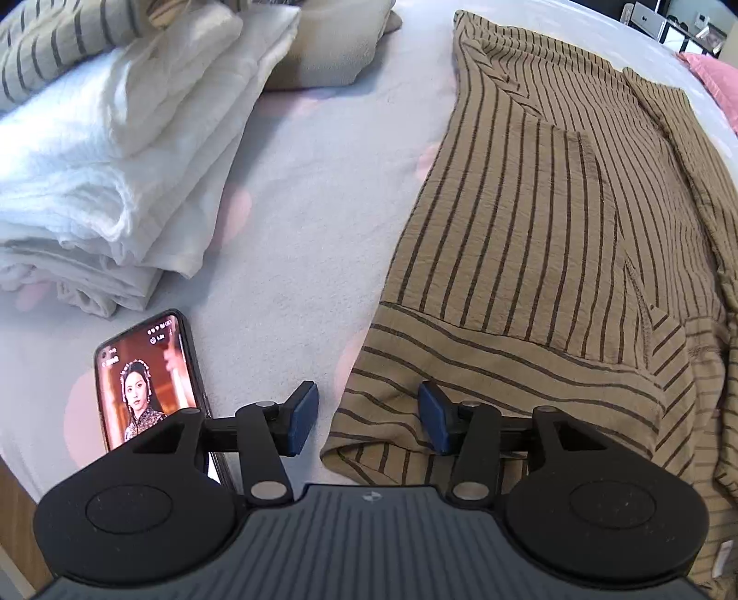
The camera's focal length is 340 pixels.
Q: Where in the image do you see a lit phone, and how far from the camera (in m)?
A: (x=143, y=379), 0.155 meters
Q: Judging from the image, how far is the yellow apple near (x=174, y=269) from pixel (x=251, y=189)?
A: I can't tell, because I don't see any yellow apple.
Q: Checking: how far is the beige folded garment near (x=332, y=46) from pixel (x=582, y=132)?
A: I get 0.243 meters.
